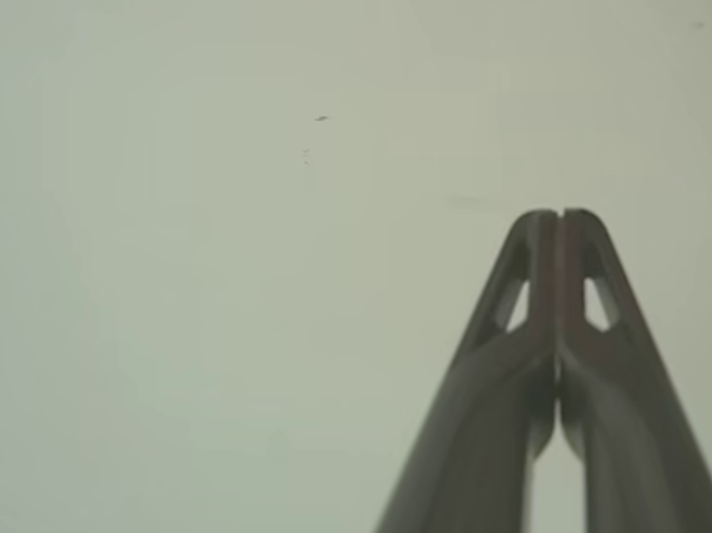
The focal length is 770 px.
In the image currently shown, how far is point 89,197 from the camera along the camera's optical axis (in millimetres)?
716

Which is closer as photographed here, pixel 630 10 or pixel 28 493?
pixel 630 10

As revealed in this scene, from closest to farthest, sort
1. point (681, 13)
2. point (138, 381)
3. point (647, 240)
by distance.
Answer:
point (681, 13) < point (647, 240) < point (138, 381)

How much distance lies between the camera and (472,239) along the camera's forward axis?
691mm

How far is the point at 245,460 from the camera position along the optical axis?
0.845m

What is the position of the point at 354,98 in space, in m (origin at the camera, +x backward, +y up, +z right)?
(-0.643, 0.139, -0.001)

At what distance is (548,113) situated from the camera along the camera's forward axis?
2.042ft

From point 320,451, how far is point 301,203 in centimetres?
28.1

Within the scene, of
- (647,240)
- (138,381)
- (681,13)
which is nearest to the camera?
(681,13)

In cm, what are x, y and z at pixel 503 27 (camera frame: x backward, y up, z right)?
(-59.4, 19.4, 11.4)

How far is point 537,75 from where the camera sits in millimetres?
608

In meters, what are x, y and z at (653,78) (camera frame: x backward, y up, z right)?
(-0.591, 0.160, 0.245)

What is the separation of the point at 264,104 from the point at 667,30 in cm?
33.9

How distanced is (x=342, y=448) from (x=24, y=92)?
43.5 centimetres

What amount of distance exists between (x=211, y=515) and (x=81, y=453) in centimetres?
14.3

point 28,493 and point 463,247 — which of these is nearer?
point 463,247

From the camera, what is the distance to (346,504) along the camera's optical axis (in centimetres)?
86.4

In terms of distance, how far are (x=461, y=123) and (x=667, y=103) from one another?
0.180 metres

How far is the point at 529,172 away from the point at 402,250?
138 mm

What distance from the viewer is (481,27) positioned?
59.7 cm

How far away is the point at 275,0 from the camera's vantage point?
0.614 metres

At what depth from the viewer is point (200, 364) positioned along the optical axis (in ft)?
2.593

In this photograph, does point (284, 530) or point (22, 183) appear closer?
point (22, 183)
